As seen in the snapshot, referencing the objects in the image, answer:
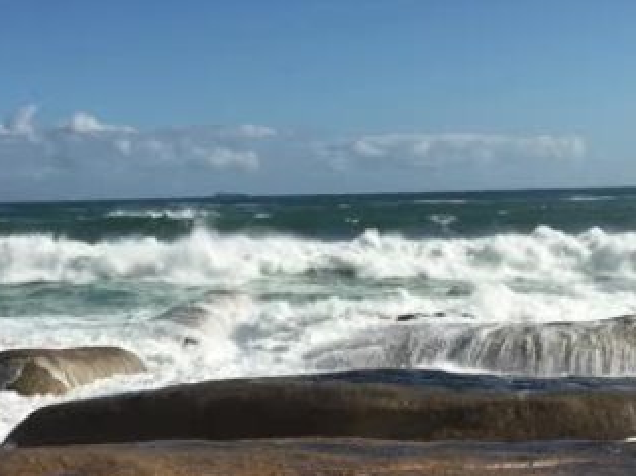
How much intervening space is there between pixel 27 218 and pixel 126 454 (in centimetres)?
5276

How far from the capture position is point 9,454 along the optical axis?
1048 cm

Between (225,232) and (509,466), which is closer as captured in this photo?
(509,466)

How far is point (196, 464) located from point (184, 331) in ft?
32.5

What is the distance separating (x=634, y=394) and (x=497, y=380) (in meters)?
1.91

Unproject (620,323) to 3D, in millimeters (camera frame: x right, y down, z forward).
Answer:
(4016, 1138, 15612)

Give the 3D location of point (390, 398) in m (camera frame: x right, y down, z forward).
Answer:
(0.75, 1.66, 12.18)

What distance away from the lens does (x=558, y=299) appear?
24164 mm

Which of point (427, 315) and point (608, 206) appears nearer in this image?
point (427, 315)

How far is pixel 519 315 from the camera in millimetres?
22742

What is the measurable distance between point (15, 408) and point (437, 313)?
8.54m

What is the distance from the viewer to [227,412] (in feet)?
40.9

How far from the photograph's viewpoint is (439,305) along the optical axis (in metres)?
23.2

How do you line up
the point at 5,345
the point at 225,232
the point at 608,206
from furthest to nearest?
the point at 608,206 → the point at 225,232 → the point at 5,345

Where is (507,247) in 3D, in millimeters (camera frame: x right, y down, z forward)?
(5968, 288, 37160)

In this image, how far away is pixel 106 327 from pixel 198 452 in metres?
11.3

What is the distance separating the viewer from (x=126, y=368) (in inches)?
654

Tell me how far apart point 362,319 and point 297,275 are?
15021 mm

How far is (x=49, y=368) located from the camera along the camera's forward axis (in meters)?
15.4

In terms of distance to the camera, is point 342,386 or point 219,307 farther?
point 219,307

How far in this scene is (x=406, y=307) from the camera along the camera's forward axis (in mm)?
23015

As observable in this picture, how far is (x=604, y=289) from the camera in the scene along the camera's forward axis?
29148 millimetres

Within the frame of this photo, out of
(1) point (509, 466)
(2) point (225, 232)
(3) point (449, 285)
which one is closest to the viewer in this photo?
(1) point (509, 466)
